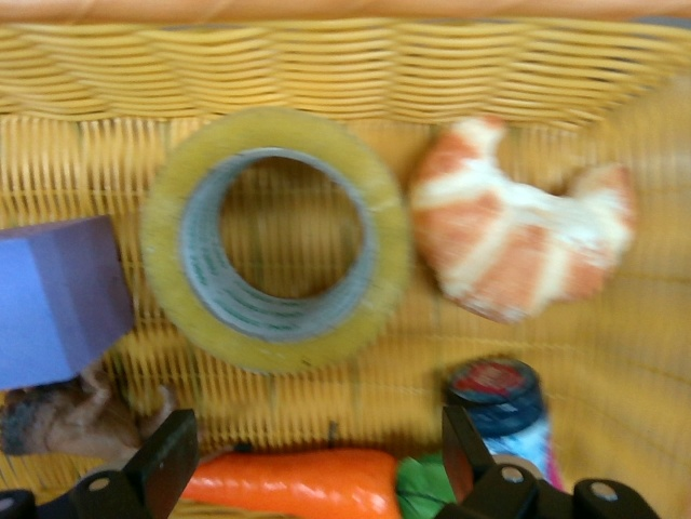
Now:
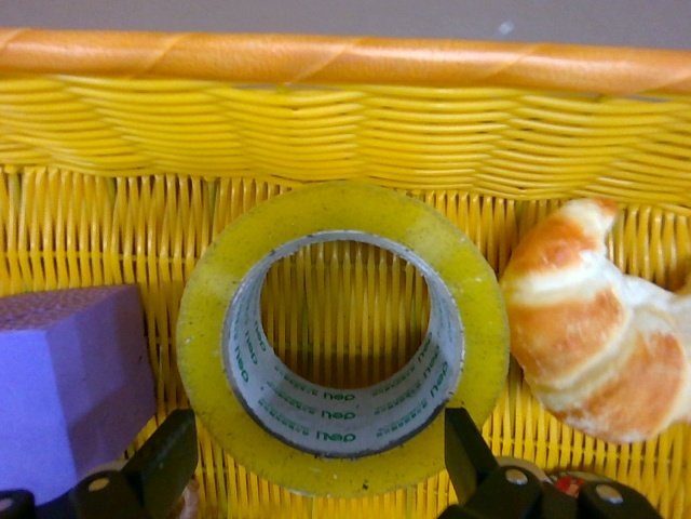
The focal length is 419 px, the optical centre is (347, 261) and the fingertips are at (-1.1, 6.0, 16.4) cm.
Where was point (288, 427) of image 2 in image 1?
[242, 321]
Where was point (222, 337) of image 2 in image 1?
[177, 244]
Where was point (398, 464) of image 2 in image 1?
[332, 343]
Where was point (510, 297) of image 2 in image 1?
[412, 204]
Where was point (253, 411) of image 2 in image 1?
[209, 306]
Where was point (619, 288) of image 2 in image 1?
[503, 191]
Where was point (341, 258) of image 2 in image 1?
[280, 184]
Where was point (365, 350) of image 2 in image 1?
[307, 264]
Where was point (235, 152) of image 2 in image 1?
[177, 92]
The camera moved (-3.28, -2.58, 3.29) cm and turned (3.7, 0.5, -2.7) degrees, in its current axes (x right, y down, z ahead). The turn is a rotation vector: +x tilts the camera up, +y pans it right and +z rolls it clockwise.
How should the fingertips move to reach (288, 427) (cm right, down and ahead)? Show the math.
Match in image 1: (242, 321)
Lens distortion: small
With the camera's turn undone = (242, 321) rotated by (-3.7, -0.5, 2.7) degrees = (234, 344)
Shift in y = 344 - 427 = -83 px
Pixels from centre = 344 - 261 = 83 px
Depth = (focal length * move down - pixels from centre * move ahead) / shift = (419 * (-2.58) - 83 * 3.29) / (-83) = (-1081.02 - 273.07) / (-83) = -1354.09 / (-83) = 16.3 cm
Right of the camera = (x - centre x) * depth / focal length = (288 - 347) * 16.3 / 419 = -2.3 cm
Down from the camera = (y - centre y) * depth / focal length = (427 - 261) * 16.3 / 419 = 6.5 cm
From the fingertips = (right, down, depth) - fingertips = (-2.3, 6.5, 16.3) - (-1.1, 6.0, 16.4) = (-1.2, 0.5, -0.1) cm
Is that point where the fingertips would close? yes
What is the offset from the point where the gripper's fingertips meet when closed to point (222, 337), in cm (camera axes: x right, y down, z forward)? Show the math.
Match in image 1: (177, 244)
Lens distortion: small
With the camera's turn undone = (177, 244) rotated by (-3.7, -0.5, 2.7) degrees = (173, 263)
Shift in y = 263 - 337 = -74 px
Pixels from centre = 263 - 261 = 2 px
Depth = (focal length * move down - pixels from centre * move ahead) / shift = (419 * (-2.58) - 2 * 3.29) / (-74) = (-1081.02 - 6.58) / (-74) = -1087.6 / (-74) = 14.7 cm
Right of the camera = (x - centre x) * depth / focal length = (222 - 347) * 14.7 / 419 = -4.4 cm
Down from the camera = (y - centre y) * depth / focal length = (337 - 261) * 14.7 / 419 = 2.7 cm
From the fingertips = (right, down, depth) - fingertips = (-4.4, 2.7, 14.7) - (-1.1, 6.0, 16.4) = (-3.3, -3.3, -1.7) cm
Is that point where the fingertips would close? no
